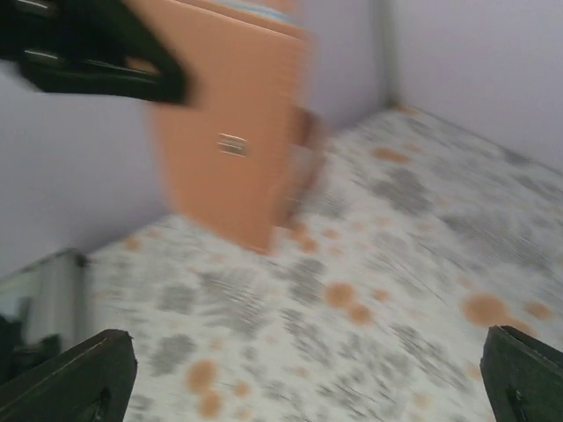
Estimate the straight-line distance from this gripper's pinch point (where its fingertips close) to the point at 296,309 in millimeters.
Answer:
405

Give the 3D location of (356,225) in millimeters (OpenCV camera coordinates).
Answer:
(116, 22, 574)

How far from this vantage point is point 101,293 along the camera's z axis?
616 millimetres

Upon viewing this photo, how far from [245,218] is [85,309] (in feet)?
1.743

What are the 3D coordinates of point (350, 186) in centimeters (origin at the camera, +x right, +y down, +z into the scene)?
(12.1, -4.2, 65.0)

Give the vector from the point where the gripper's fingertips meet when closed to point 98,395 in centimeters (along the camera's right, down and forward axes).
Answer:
(-4.8, 0.6, -0.9)

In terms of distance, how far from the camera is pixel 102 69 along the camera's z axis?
167 mm

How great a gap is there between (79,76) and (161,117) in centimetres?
3.7

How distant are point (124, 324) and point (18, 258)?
30.1cm

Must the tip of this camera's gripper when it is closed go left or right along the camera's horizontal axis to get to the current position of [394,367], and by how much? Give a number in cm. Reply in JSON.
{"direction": "right", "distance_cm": 11.4}

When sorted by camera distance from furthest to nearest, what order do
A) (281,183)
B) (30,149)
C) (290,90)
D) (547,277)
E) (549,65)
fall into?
(30,149)
(549,65)
(547,277)
(281,183)
(290,90)

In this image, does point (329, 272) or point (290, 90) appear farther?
point (329, 272)

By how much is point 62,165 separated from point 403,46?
2.188 ft

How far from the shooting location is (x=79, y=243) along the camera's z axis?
734 millimetres

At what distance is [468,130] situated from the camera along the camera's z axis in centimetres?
68.2

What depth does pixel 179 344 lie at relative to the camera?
0.499 metres

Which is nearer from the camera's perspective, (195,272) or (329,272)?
(329,272)

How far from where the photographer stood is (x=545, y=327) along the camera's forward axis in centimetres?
38.2

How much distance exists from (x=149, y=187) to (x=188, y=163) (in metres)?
0.589

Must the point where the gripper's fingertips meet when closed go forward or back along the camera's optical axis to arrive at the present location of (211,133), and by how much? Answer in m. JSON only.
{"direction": "forward", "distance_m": 0.068}

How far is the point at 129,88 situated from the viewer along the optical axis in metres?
0.165

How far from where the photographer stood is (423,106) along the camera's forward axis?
77.0cm

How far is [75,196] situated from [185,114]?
0.609 m

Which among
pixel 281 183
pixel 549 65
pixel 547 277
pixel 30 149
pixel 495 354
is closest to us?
pixel 495 354

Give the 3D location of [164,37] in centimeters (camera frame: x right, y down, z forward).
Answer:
(-4.5, -6.8, 15.0)

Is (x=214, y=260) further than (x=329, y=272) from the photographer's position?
Yes

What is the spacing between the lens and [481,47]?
576 mm
